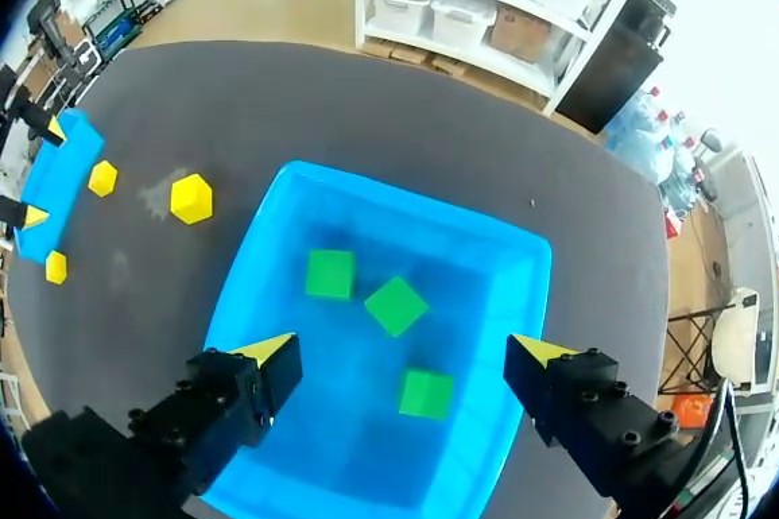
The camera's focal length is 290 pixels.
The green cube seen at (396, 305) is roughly 2.8 centimetres across.
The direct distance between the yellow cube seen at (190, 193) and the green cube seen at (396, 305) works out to 19.5 centimetres.
